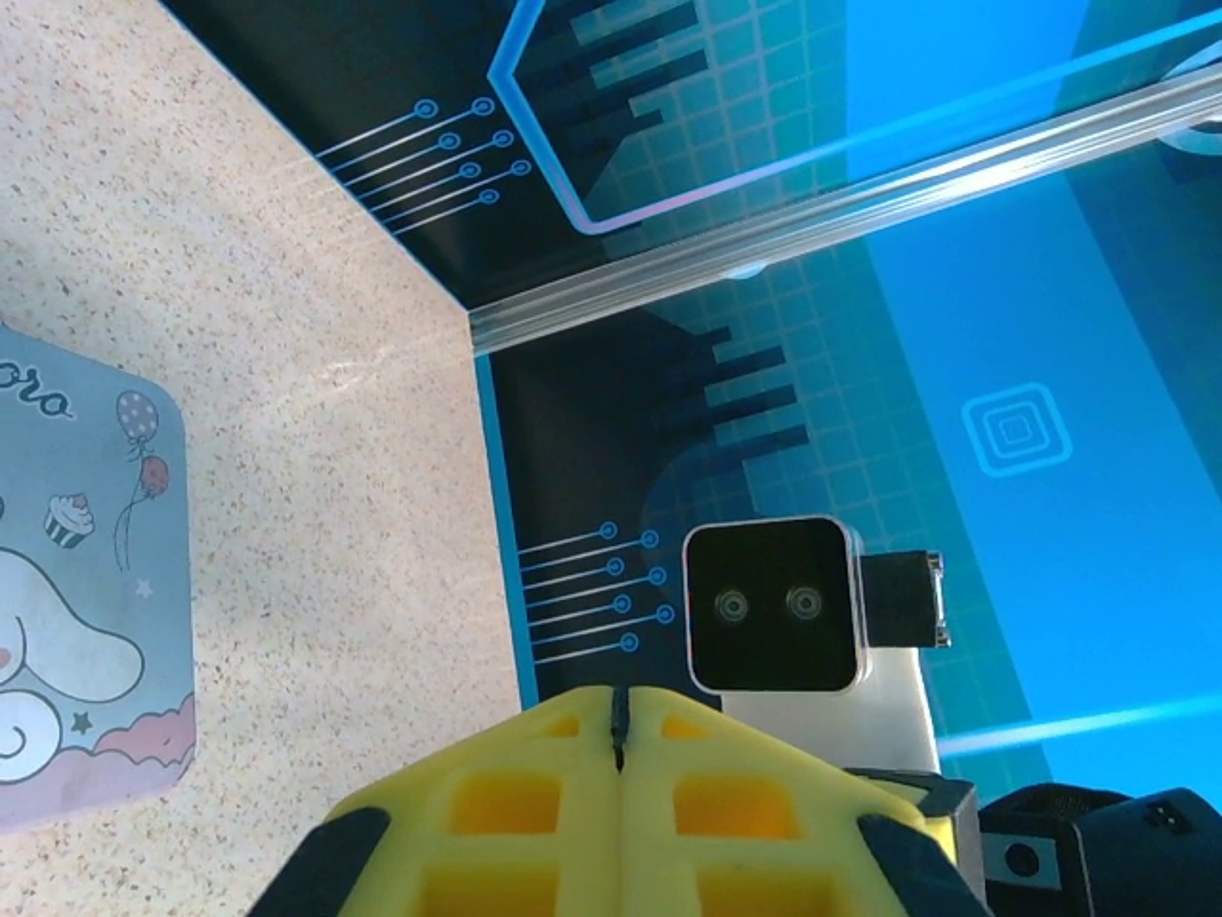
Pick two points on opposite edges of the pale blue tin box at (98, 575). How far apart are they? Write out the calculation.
Physical size ≈ 12.6 cm
Edges: (98, 363), (98, 807)
Size in the image = 807 - 363 = 444 px
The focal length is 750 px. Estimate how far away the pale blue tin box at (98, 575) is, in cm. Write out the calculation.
Distance from the camera = focal length · physical size / size in the image = 750 · 12.6 / 444 = 21.3 cm
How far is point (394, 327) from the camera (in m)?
0.603
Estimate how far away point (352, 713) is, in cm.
42.1
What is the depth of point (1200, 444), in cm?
61.0
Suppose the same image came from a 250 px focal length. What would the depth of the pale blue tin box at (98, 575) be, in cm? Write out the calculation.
Distance from the camera = focal length · physical size / size in the image = 250 · 12.6 / 444 = 7.1 cm
